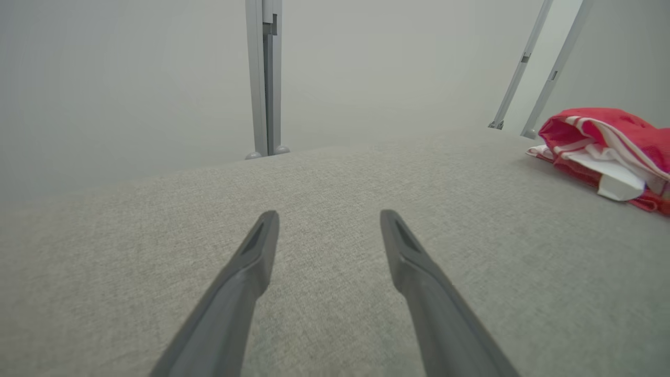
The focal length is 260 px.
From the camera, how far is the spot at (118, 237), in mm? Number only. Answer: 157
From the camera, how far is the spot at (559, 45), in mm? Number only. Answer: 849
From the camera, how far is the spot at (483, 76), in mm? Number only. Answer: 876
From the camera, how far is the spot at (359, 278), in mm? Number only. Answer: 145
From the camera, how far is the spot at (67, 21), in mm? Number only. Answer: 321
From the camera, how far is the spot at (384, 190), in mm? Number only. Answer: 232
